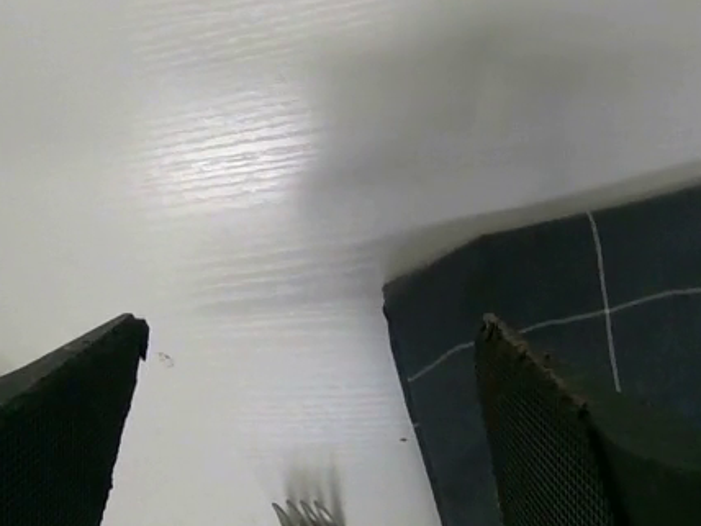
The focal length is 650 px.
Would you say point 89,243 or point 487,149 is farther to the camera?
point 89,243

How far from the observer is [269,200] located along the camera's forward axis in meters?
0.233

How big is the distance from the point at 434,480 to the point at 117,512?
0.144 m

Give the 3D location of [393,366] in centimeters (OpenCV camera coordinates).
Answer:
(1.6, 3.9, 24.6)

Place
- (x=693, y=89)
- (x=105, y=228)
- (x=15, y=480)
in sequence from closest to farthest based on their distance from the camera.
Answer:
(x=15, y=480)
(x=693, y=89)
(x=105, y=228)

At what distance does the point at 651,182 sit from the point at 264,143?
0.131 m

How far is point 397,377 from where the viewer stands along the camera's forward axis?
24.8 cm

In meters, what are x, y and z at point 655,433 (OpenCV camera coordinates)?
(0.039, 0.022, 0.083)

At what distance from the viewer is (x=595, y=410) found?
0.092 metres

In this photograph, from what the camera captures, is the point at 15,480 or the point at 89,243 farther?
the point at 89,243

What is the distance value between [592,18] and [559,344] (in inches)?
4.25

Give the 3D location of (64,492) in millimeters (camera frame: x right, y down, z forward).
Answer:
(-49, 39, 109)

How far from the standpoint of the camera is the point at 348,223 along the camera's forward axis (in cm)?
23.1

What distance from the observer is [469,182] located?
221 millimetres

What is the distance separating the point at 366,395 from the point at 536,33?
0.143m

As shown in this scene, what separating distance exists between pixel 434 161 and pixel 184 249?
99 millimetres

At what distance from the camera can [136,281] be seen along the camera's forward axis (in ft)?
0.819

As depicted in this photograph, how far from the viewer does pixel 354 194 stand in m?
0.228

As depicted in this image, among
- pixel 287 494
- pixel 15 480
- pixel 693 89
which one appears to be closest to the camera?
pixel 15 480

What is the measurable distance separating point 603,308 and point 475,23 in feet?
0.344

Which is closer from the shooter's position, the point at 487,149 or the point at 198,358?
the point at 487,149

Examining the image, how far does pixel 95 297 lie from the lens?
0.255 metres

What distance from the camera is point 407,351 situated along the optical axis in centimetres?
24.1
